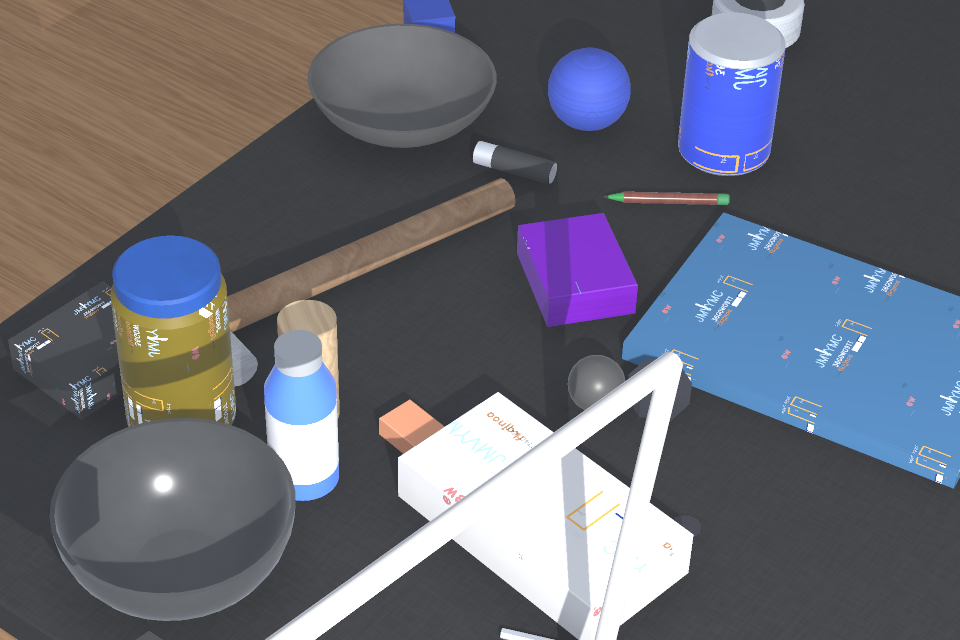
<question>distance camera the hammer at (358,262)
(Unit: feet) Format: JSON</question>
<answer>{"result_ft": 5.0}</answer>
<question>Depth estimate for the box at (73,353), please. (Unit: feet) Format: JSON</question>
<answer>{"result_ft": 4.6}</answer>
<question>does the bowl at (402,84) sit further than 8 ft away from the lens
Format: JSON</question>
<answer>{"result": false}</answer>
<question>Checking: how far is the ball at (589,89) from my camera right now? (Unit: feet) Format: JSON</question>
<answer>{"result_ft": 5.3}</answer>
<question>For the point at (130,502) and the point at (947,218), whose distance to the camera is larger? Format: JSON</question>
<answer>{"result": "point at (947,218)"}</answer>
